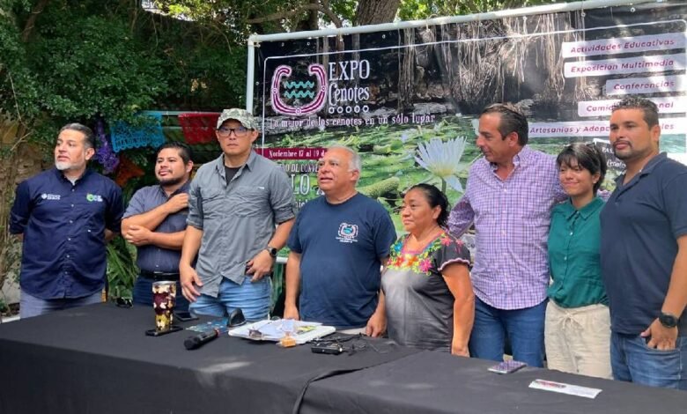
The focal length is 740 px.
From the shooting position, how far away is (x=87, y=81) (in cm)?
619

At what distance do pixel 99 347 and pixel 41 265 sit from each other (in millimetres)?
1474

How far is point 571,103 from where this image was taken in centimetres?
391

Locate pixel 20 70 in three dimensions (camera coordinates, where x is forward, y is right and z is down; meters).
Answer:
(5.73, -2.50, -1.06)

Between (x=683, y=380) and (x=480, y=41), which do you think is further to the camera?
(x=480, y=41)

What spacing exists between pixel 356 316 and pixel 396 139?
1412 millimetres

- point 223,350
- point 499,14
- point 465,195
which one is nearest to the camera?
point 223,350

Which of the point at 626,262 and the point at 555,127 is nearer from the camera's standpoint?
the point at 626,262

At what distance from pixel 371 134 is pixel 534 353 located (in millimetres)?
1953

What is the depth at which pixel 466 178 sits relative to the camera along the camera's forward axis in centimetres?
428

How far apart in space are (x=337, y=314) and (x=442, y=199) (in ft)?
2.50

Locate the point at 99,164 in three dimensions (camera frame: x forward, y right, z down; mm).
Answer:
(6711, -2220, -388)

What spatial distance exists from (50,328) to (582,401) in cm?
211

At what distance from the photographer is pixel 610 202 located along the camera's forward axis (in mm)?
2828

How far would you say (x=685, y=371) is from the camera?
2.63 m

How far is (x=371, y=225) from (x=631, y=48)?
5.23ft

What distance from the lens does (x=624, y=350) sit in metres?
2.77

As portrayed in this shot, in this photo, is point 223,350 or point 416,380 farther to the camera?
point 223,350

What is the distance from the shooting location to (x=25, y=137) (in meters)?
6.21

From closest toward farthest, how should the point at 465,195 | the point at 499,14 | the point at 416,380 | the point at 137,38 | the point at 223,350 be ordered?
the point at 416,380 → the point at 223,350 → the point at 465,195 → the point at 499,14 → the point at 137,38

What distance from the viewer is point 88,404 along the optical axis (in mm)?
2613

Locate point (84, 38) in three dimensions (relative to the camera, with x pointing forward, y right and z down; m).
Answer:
(6.27, -2.19, -1.43)

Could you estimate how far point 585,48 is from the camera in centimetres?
385
